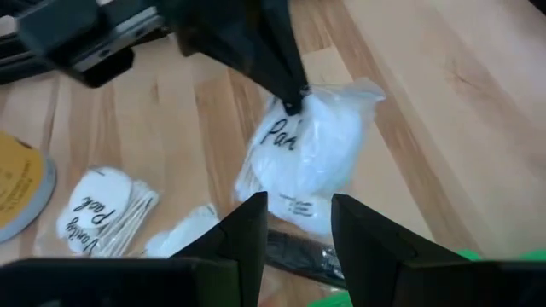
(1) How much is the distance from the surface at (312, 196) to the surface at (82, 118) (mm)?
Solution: 326 millimetres
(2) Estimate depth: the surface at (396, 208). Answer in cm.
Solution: 23.7 centimetres
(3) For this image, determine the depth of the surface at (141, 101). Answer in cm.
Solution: 33.2 centimetres
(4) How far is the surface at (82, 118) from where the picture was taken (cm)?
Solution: 33.3 centimetres
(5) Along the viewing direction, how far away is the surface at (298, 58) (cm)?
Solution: 15.2 centimetres
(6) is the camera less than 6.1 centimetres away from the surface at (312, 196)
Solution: no
